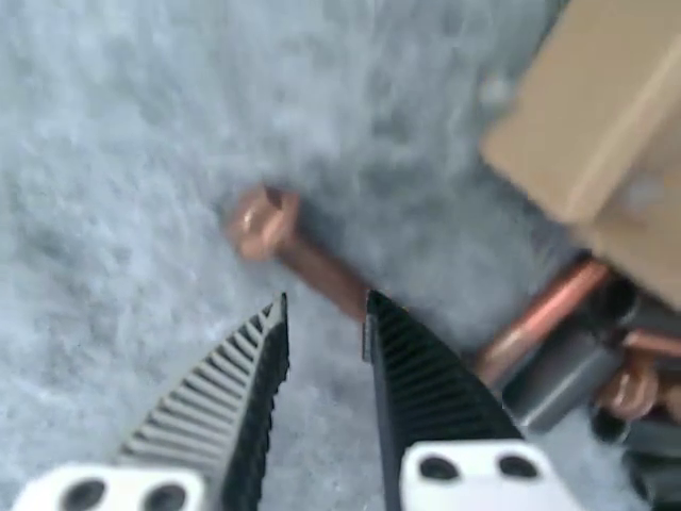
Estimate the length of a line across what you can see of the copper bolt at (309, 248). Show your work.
Real span ≈ 3.8 cm
Edge pixels: (237, 207), (365, 280)
Apparent span = √((365 − 237)² + (280 − 207)²) = 147 px
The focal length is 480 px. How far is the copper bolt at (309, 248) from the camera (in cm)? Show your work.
Depth = focal length × real span ÷ apparent span = 480 × 3.8 ÷ 147 = 12.4 cm
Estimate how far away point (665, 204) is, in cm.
11.1
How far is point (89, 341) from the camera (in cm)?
14.1
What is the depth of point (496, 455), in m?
0.076
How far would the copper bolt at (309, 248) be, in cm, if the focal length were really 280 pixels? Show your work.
Depth = focal length × real span ÷ apparent span = 280 × 3.8 ÷ 147 = 7.2 cm
